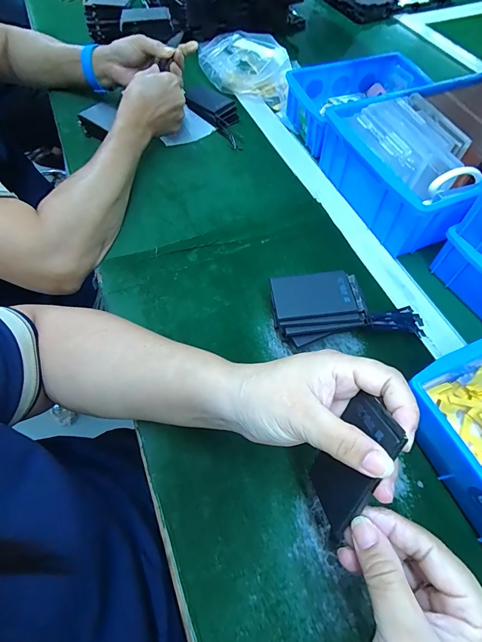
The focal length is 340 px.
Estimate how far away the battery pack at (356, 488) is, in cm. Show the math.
Opposite edges: (361, 391), (337, 542)
Physical size ≈ 9.5 cm
Size in pixels = √((361 - 337)² + (542 - 391)²) = 153 px
Distance = focal length · physical size / size in pixels = 340 · 9.5 / 153 = 21.1 cm
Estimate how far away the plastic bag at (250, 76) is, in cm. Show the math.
Opposite edges: (199, 66), (291, 66)
Physical size ≈ 15.6 cm
Size in pixels = 291 - 199 = 92 px
Distance = focal length · physical size / size in pixels = 340 · 15.6 / 92 = 57.7 cm
